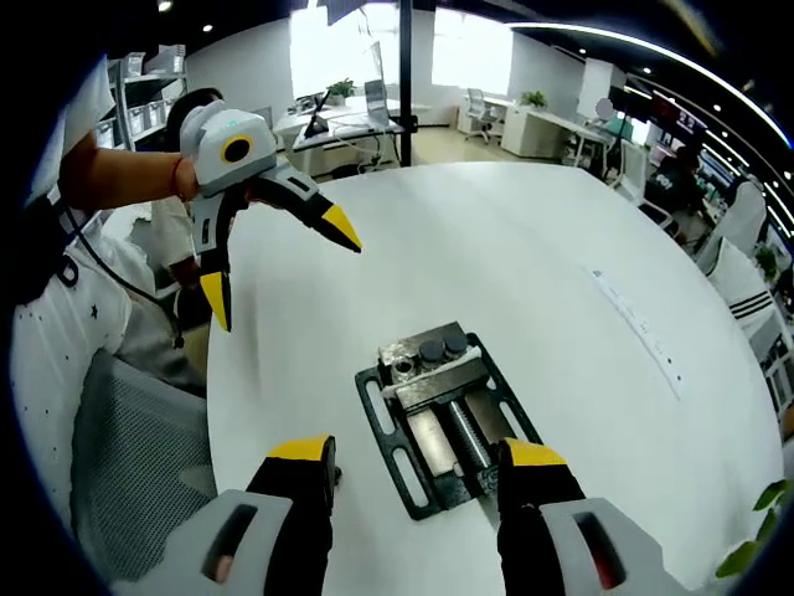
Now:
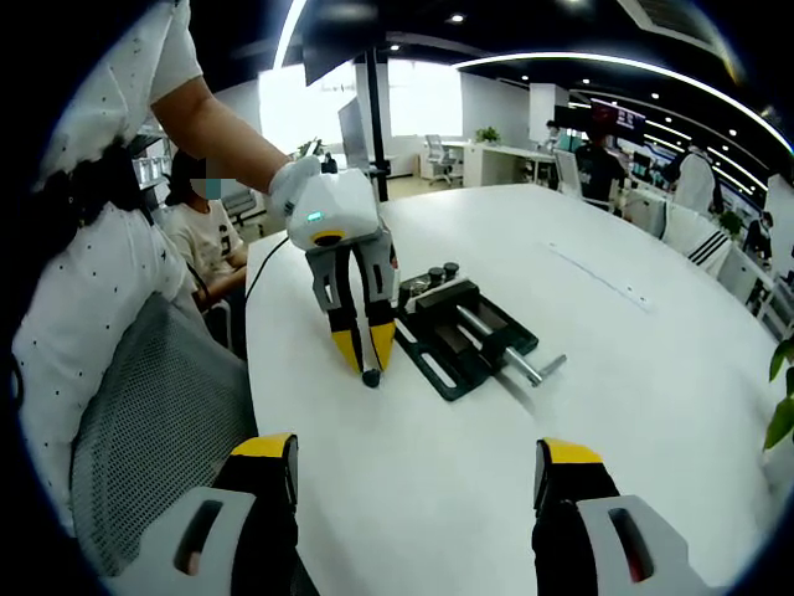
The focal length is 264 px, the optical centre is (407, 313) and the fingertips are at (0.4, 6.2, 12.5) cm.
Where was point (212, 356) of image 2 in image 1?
[167, 404]
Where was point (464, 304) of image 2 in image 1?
[462, 399]
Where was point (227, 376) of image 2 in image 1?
[185, 420]
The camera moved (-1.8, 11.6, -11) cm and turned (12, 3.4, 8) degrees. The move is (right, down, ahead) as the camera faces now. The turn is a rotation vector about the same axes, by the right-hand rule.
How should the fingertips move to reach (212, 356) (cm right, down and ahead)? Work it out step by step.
Same point in image 1: (167, 404)
Lens distortion: too large to triangulate
Depth by eye: about 24.8 cm
Right of the camera: about -23.0 cm
Down from the camera: about 5.2 cm
From the fingertips = (right, down, depth) - fingertips = (-23.0, 5.2, 24.8) - (0.4, 6.2, 12.5) = (-23.4, -1.0, 12.3) cm
Between the fingers? no
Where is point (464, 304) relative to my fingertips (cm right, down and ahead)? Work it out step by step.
Same point in image 1: (462, 399)
Lens distortion: small
With the camera's turn undone = (462, 399) rotated by (-12, -3.4, -8) degrees = (467, 455)
Disparity in y = 455 - 304 = 151 px
Pixels from centre = 455 - 313 = 142 px
Depth = (focal length * move down - pixels from centre * move ahead) / disparity = (264 * 11.6 - 142 * (-11)) / 151 = (3062.4 - (-1562)) / 151 = 4624.4 / 151 = 30.6 cm
Right of the camera: about 6.8 cm
Down from the camera: about -1.0 cm
From the fingertips = (right, down, depth) - fingertips = (6.8, -1.0, 30.6) - (0.4, 6.2, 12.5) = (6.4, -7.2, 18.1) cm
Between the fingers? no
